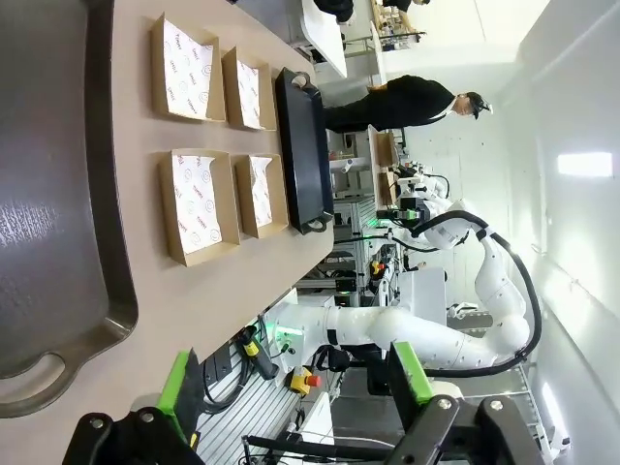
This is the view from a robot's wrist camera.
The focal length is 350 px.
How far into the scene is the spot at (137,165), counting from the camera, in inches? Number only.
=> 14.7
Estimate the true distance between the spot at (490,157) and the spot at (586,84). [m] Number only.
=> 2.209
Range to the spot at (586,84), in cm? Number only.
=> 208.3
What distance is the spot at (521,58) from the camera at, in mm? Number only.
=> 3455
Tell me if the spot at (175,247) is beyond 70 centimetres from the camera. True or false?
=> false
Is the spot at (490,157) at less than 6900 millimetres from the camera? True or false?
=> true
